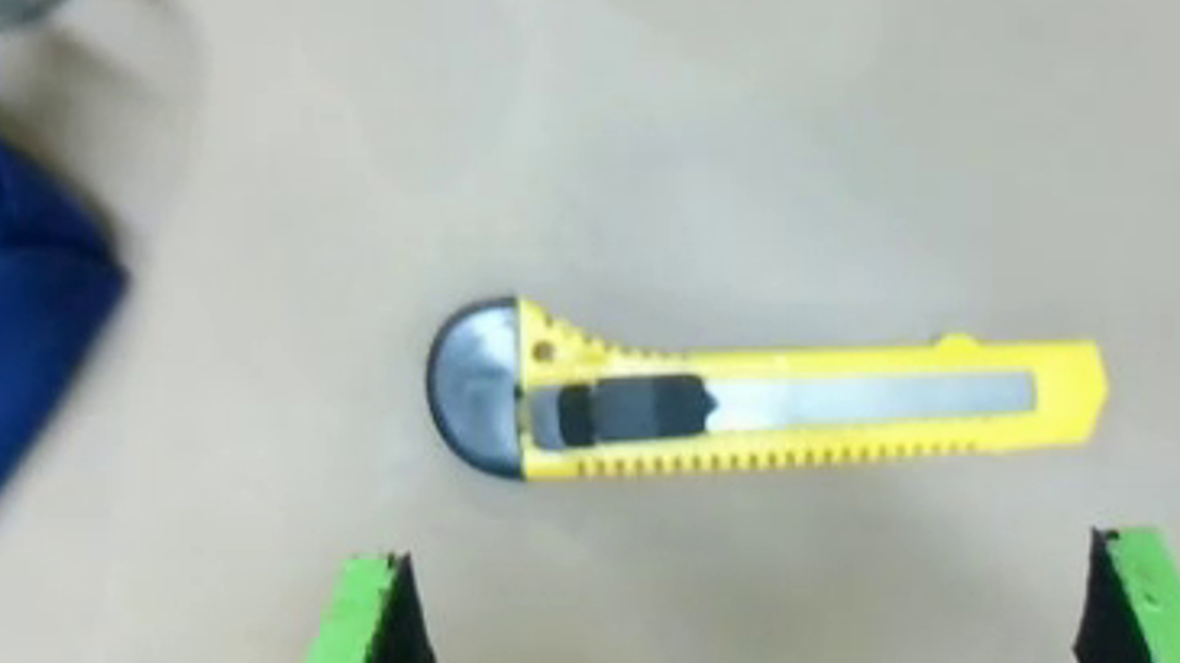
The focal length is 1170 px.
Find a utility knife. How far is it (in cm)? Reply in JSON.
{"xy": [764, 399], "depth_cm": 24.9}
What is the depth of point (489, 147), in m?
0.253
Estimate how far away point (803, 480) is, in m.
0.253
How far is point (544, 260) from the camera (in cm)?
25.1
